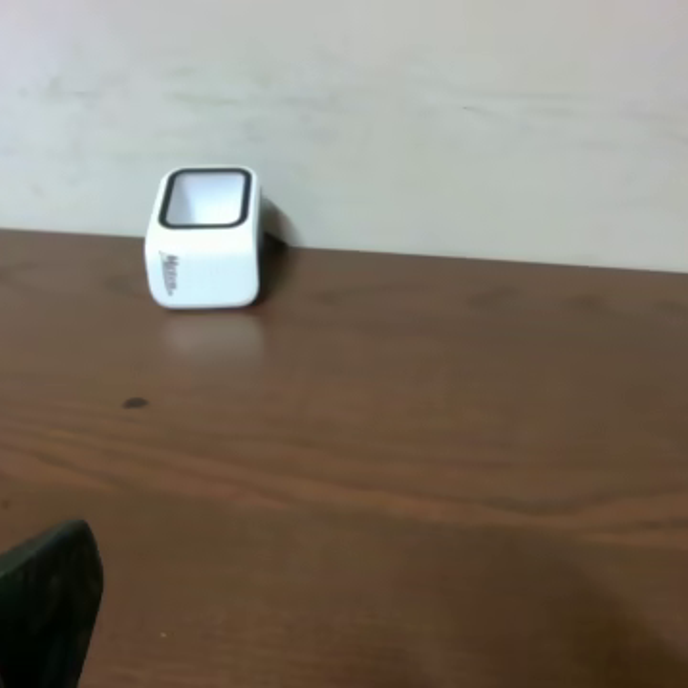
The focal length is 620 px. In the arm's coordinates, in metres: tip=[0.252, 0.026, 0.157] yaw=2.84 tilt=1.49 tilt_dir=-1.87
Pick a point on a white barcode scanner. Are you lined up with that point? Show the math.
White barcode scanner: pixel (203, 232)
Spot straight below the gripper: below the picture
Gap right in the picture ~ -0.156 m
Gap up in the picture ~ 0.393 m
Picture right, in the arm's axes = (cos(yaw), sin(yaw)) = (cos(2.84), sin(2.84)) = (-0.955, 0.297)
Picture up, in the arm's axes = (-sin(yaw), cos(yaw)) = (-0.297, -0.955)
Move = gap right * picture right + gap up * picture up = -0.156 * (-0.955, 0.297) + 0.393 * (-0.297, -0.955) = (0.032, -0.422) m
Goal = tip + move = (0.252, 0.026) + (0.032, -0.422) = (0.284, -0.396) m
Length of the move = sqrt(0.032**2 + (-0.422)**2) = 0.423 m
Lined up (within 0.02 m)? 0.423 >= 0.02, so no
